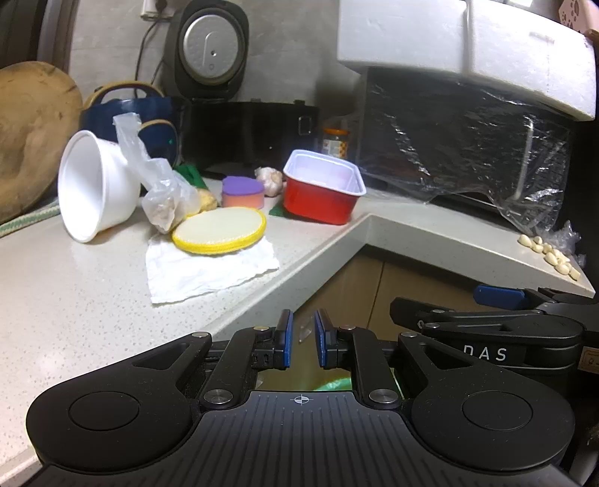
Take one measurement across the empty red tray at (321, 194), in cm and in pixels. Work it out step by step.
Physical size ≈ 10.2 cm
Edges: (287, 178), (358, 198)
Size in the image = √((358 − 287)² + (198 − 178)²) = 74 px
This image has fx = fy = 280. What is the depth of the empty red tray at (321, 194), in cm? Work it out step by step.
Distance = focal length × physical size ÷ size in the image = 280 × 10.2 ÷ 74 = 38.6 cm
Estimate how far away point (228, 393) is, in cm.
6.3
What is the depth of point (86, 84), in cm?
43.7
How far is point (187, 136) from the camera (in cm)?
60.0
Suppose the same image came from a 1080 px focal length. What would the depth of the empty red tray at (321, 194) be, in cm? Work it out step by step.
Distance = focal length × physical size ÷ size in the image = 1080 × 10.2 ÷ 74 = 148.9 cm
